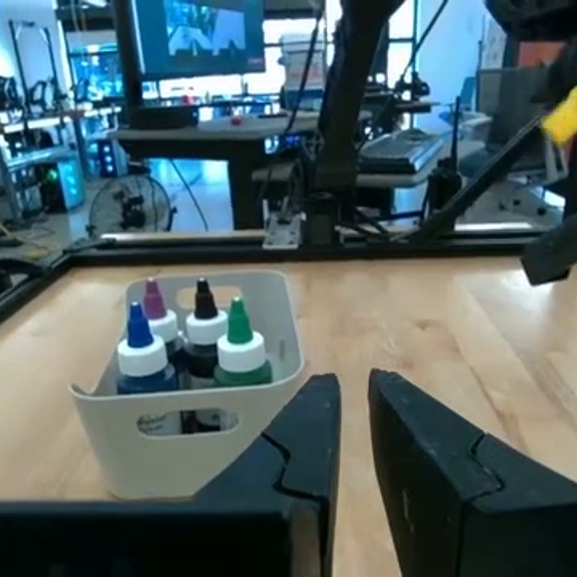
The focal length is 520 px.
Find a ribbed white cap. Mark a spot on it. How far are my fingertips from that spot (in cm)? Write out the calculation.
Where the fingertips would meet: at (348, 384), depth ≈ 11.0 cm
Ribbed white cap: at (141, 361), depth ≈ 29.1 cm
Forward = object depth - fingertip depth = 29.1 - 11.0 = 18.1 cm
Right of the fingertips ≈ -9.9 cm
Down from the fingertips ≈ 1.9 cm
Straight-line distance = √(forward² + right² + down²) = √(18.1² + (-9.9)² + 1.9²) = 20.7 cm
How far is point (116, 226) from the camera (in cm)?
332.4
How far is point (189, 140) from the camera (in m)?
1.151
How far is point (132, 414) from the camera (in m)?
0.279
